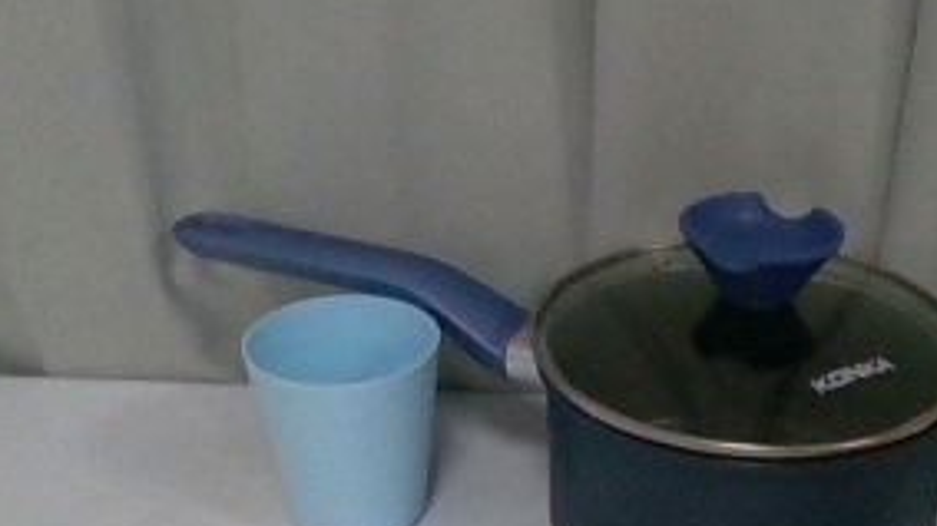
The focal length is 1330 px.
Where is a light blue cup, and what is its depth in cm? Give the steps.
Pixel: (329, 464)
Endpoints: (263, 420), (432, 420)
Apparent size = 432 - 263 = 169 px
True size: about 6.4 cm
Distance = focal length * true size / apparent size = 1330 * 6.4 / 169 = 50.4 cm
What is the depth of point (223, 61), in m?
0.541
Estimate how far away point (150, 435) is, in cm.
60.7
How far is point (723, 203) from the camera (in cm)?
50.1
